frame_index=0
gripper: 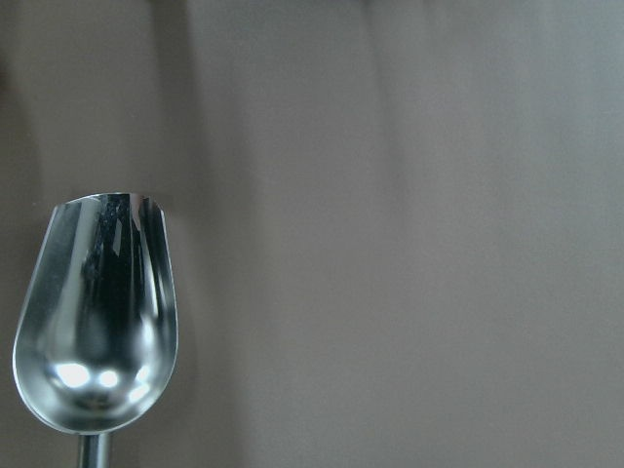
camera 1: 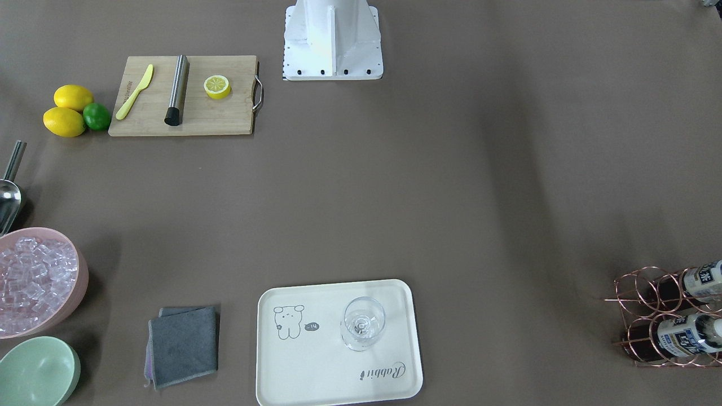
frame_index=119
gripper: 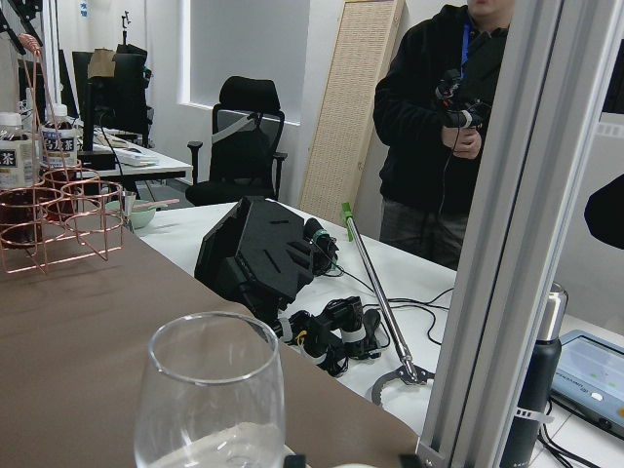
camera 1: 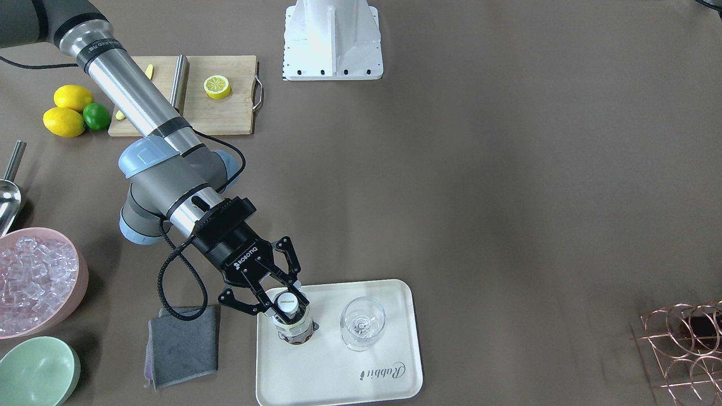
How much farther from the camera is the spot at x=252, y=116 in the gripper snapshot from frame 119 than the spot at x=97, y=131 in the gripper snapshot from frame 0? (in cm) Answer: 282.7 cm
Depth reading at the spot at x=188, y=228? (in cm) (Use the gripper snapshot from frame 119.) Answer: around 128.3 cm
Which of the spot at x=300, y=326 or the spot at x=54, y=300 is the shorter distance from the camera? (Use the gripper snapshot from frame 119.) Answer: the spot at x=54, y=300
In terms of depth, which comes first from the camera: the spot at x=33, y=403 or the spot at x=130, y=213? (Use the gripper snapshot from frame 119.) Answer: the spot at x=33, y=403
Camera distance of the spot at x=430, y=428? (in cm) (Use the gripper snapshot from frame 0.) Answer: around 31.4 cm
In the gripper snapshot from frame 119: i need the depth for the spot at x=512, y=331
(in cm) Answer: around 33.2 cm
